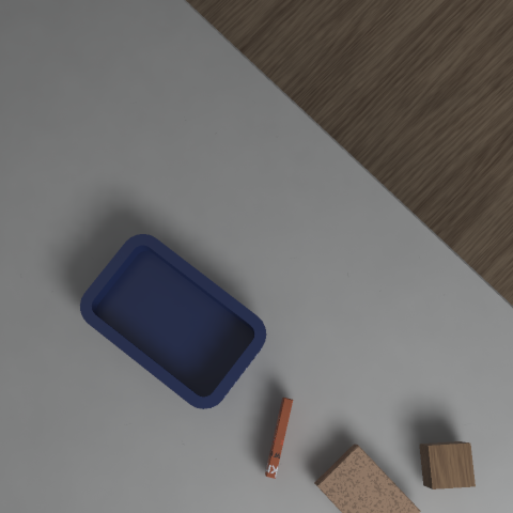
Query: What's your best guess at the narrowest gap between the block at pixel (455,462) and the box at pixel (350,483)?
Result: About 0.016 m
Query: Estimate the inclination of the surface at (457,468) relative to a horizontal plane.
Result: About 0 deg
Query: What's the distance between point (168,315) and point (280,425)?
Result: About 0.121 m
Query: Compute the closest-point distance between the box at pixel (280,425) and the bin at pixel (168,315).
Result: About 0.035 m
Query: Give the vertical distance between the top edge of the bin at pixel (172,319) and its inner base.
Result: About 0.025 m
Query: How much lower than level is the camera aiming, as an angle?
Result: About 80 deg
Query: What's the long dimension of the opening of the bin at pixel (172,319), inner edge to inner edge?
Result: About 0.114 m
